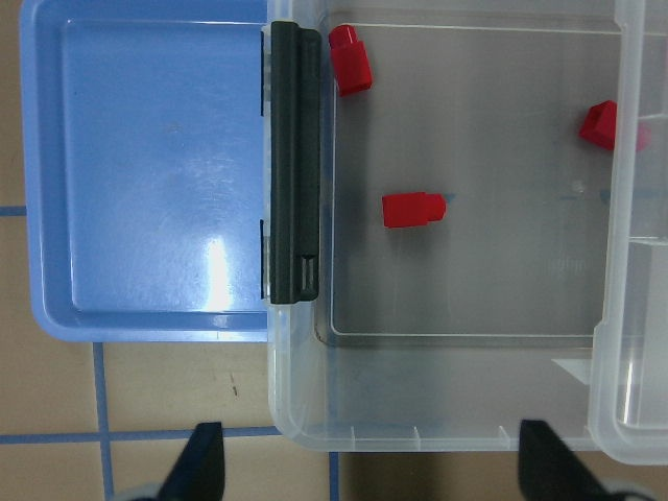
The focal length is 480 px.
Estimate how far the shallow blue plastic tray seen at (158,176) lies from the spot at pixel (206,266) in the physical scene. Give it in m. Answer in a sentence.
That's roughly 0.100m.
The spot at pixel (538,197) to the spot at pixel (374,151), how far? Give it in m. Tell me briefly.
0.173m
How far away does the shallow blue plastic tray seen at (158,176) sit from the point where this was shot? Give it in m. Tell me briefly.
Somewhere near 0.477m.
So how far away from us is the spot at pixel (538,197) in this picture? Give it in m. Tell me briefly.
Somewhere near 0.489m.
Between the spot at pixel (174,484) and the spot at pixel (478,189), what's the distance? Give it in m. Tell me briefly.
Estimated: 0.433m.
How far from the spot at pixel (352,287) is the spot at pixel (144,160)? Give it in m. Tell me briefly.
~0.242m
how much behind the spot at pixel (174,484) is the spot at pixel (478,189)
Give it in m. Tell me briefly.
Around 0.377m deeper.
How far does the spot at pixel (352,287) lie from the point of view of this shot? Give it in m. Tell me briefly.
Depth: 0.492m.
